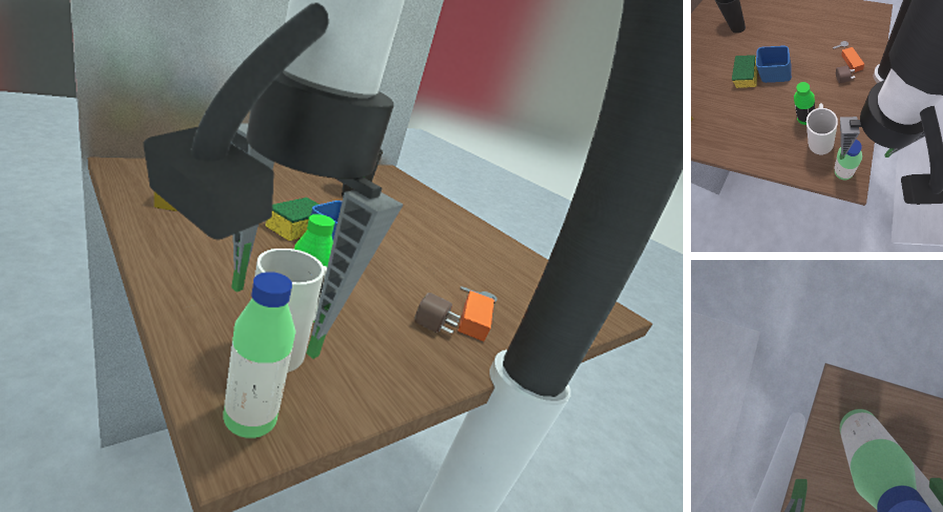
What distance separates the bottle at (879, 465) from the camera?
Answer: about 147 mm
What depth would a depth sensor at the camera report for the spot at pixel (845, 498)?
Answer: about 283 mm
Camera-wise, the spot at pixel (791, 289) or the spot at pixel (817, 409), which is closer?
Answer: the spot at pixel (817, 409)
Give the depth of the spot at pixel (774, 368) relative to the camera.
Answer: about 1105 mm
